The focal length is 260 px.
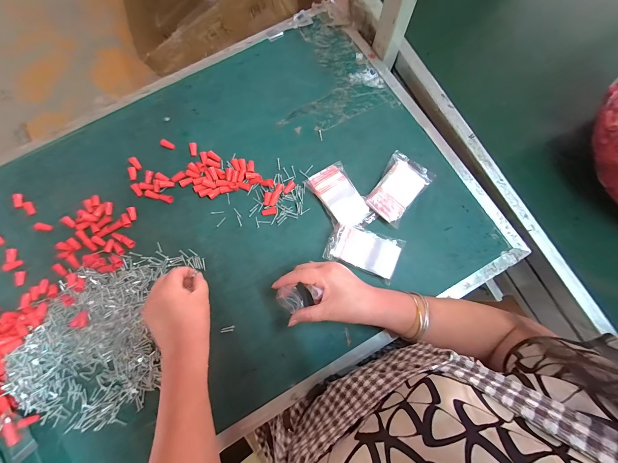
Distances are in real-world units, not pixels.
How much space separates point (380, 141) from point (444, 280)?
9.98 inches

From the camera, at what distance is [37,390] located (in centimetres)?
38.3

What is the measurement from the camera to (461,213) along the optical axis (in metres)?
0.431

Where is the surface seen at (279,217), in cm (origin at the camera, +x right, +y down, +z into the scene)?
(-4.8, -2.2, 43.2)

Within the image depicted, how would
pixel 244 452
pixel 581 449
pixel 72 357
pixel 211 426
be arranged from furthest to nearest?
pixel 244 452, pixel 72 357, pixel 211 426, pixel 581 449

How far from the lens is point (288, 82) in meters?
0.489

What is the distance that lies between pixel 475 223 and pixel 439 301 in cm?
15.3

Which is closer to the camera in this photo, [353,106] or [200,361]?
[200,361]

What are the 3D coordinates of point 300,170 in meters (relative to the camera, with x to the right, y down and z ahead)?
(-0.015, -0.103, 0.452)

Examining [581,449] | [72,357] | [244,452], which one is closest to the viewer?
[581,449]

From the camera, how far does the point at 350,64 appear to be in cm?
50.3

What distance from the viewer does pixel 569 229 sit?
16.96 inches

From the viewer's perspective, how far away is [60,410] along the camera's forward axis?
0.386 metres

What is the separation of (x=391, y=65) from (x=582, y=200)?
0.413 metres

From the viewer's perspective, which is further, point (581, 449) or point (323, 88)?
point (323, 88)

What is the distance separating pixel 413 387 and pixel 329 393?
120 mm

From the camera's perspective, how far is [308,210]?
43.5 centimetres

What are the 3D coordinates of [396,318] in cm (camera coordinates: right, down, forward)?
(11.3, 11.2, 34.1)

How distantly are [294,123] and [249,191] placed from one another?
0.149 m

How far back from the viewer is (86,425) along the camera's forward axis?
37.9 cm

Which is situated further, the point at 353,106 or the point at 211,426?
the point at 353,106

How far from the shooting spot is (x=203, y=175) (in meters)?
0.447

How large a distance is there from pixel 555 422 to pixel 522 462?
46 mm
